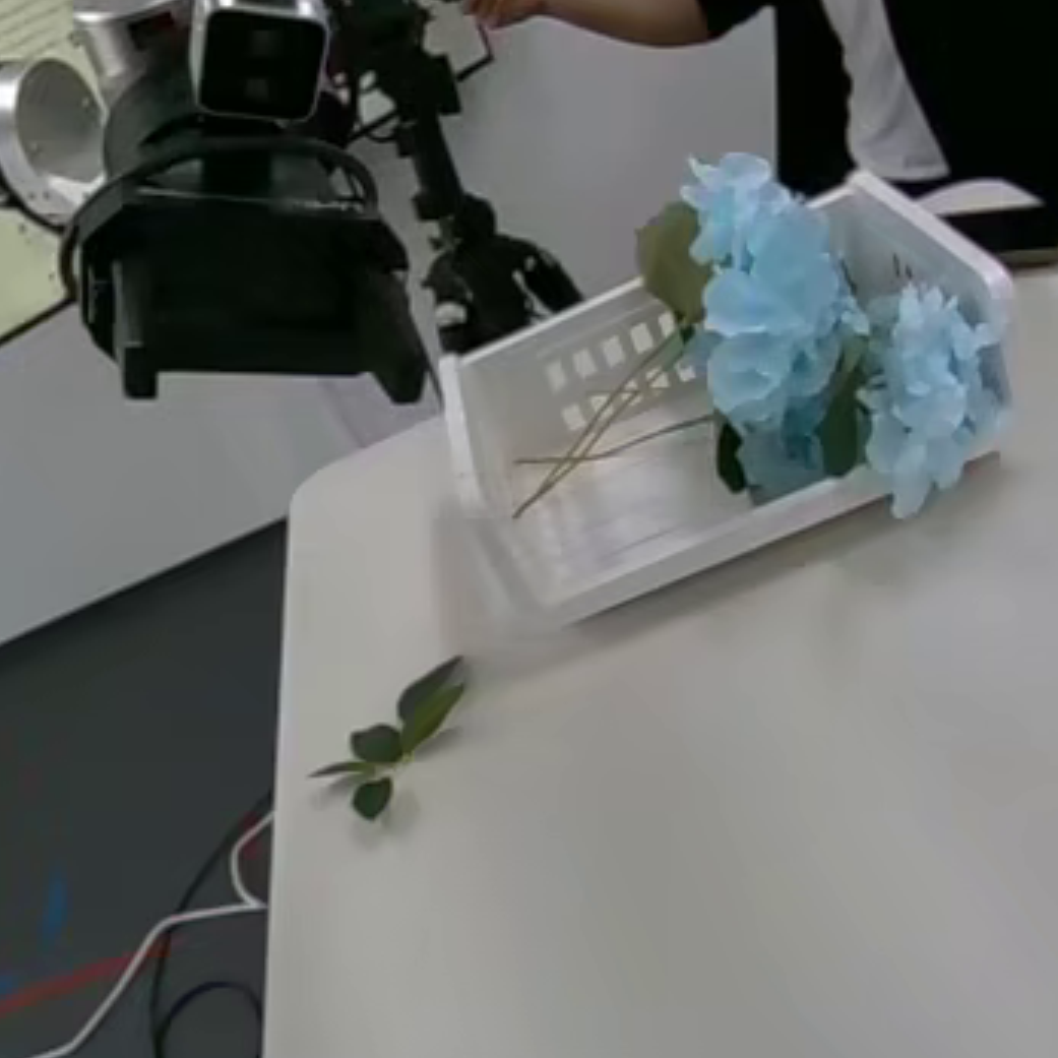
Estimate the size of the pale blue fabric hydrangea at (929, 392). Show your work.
Real size ≈ 12.4 cm
Edge pixels: (925, 287), (933, 488)
Size in the image = √((933 - 925)² + (488 - 287)²) = 201 px
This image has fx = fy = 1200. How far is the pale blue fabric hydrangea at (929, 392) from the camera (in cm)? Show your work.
Distance = focal length × real size / size in the image = 1200 × 12.4 / 201 = 74.0 cm
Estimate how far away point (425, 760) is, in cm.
78.9
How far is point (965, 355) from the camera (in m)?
0.720
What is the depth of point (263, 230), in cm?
41.5
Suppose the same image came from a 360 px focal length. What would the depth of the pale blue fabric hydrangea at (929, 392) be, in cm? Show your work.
Distance = focal length × real size / size in the image = 360 × 12.4 / 201 = 22.2 cm
